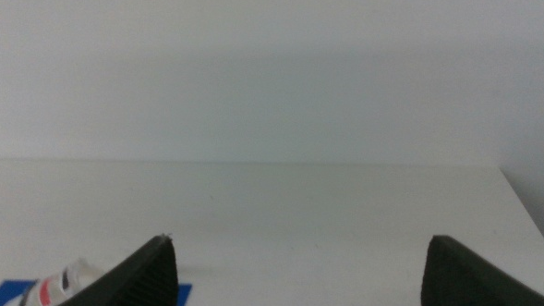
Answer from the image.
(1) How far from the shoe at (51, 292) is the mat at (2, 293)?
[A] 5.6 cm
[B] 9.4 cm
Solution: [A]
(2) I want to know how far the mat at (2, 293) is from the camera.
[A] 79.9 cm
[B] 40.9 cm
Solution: [B]
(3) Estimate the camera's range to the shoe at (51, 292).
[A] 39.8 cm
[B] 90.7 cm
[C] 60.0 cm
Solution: [A]
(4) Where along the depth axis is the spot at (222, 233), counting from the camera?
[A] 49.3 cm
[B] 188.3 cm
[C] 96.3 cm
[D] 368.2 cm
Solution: [A]
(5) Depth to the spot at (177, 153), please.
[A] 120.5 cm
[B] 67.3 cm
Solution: [B]
